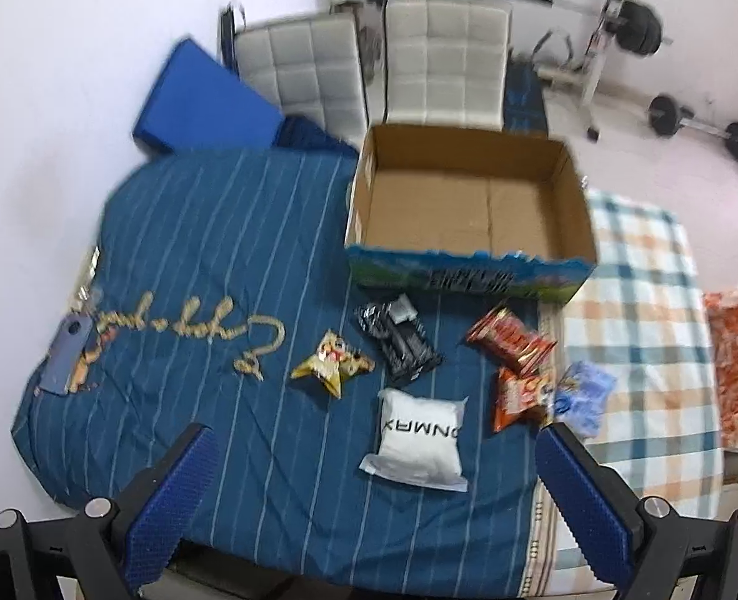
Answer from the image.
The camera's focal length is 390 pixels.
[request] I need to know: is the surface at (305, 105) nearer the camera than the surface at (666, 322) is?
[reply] No.
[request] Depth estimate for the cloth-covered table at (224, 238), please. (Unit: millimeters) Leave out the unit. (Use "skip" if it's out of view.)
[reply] 658
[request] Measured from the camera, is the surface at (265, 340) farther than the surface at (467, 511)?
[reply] Yes.
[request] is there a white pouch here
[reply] Yes.
